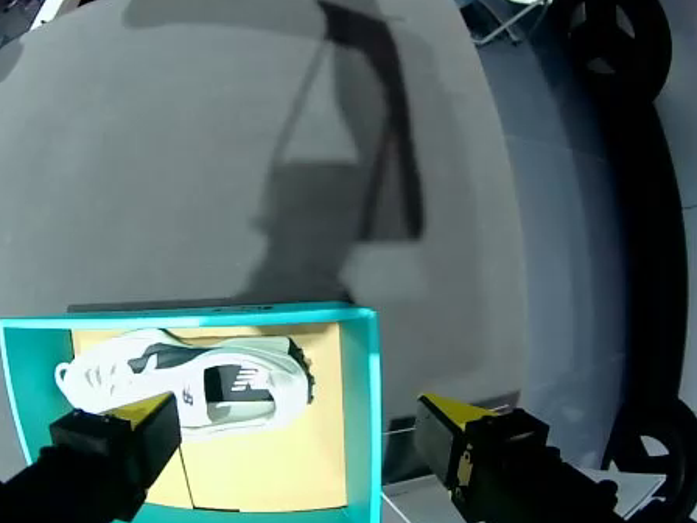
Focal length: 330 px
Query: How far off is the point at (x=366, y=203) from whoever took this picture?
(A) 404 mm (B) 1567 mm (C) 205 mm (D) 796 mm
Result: A
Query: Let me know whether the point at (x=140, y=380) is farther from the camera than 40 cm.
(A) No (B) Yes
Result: A
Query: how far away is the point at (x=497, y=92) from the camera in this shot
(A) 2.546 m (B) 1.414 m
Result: B
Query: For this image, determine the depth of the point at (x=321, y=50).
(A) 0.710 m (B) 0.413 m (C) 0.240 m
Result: B
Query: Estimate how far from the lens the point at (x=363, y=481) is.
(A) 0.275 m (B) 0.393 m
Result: A
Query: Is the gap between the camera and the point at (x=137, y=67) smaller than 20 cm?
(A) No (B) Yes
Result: A
